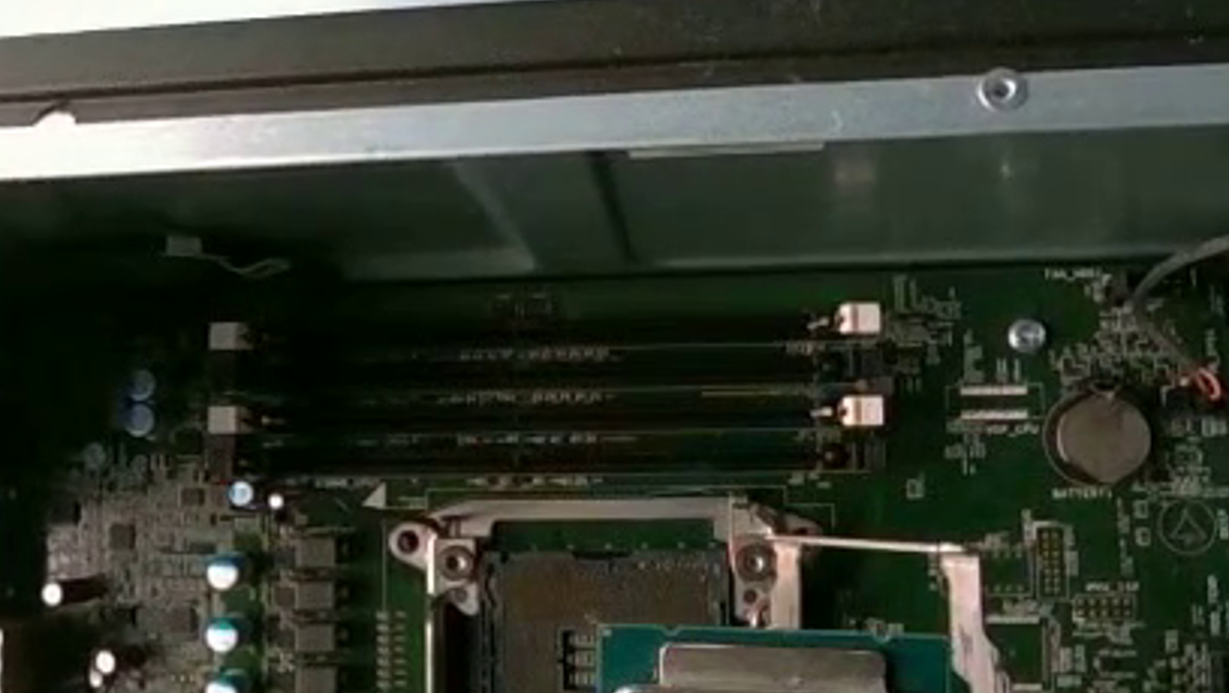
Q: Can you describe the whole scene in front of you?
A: I'm looking down into an open metal computer case with a green motherboard inside. There are long dark memory slots with white end latches, a round coin battery on the right, and a CPU socket with a metal frame and lever. A teal processor with a silver metal top is at the bottom edge of the view, overlapping the socket area.
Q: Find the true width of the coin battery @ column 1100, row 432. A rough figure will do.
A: around 1in
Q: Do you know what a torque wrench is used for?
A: It is used to tighten a bolt or nut to a specific torque.
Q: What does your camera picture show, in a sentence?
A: It shows the inside of a computer case, with a green motherboard, memory slots, a coin battery, and a processor near its socket.
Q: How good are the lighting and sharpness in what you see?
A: The image is rather soft, and the left side and the memory slots are in deep shadow.
